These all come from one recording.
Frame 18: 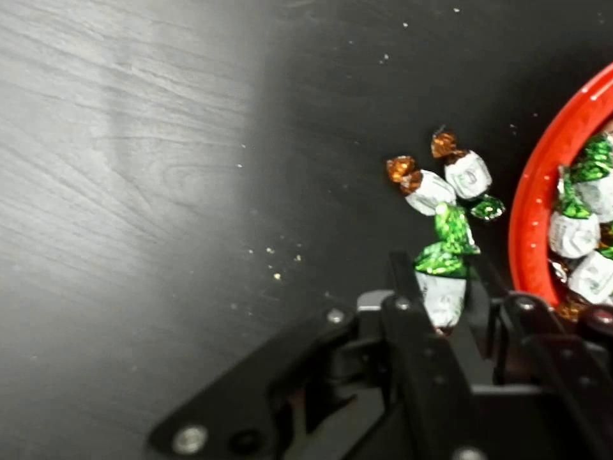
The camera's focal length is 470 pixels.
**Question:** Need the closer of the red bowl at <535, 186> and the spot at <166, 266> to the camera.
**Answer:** red bowl at <535, 186>

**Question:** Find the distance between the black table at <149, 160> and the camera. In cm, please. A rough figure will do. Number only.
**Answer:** 25

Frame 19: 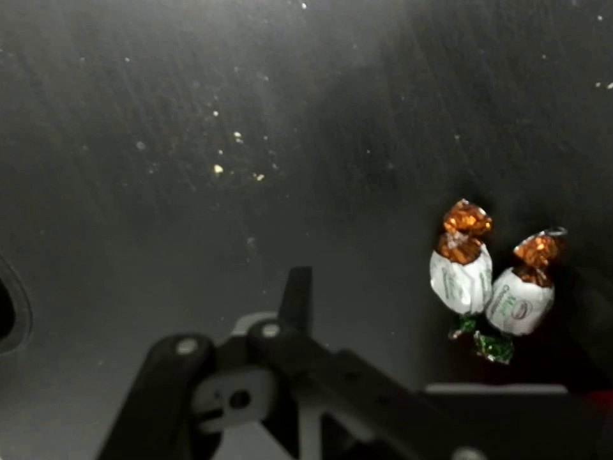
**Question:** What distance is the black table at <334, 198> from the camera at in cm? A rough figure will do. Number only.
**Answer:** 17

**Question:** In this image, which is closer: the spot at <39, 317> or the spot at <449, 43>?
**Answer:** spot at <449, 43>

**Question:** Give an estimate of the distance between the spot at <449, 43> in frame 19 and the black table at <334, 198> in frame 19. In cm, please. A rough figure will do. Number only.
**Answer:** 7

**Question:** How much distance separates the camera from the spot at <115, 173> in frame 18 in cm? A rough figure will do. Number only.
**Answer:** 25

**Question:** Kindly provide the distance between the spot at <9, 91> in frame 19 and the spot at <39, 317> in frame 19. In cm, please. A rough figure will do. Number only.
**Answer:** 11

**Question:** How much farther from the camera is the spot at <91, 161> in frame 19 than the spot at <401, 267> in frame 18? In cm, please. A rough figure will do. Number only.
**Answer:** 4

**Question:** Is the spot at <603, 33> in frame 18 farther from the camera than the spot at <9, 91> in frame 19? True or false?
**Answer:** True.

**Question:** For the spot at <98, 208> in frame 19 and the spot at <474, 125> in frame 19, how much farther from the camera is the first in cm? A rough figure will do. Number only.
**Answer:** 6

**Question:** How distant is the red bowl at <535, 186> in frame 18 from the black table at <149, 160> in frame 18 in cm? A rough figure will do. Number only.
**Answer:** 19

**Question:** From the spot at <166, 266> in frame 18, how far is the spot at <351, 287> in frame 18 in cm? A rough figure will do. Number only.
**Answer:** 10

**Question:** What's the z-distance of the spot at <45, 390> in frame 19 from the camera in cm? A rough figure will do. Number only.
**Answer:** 28

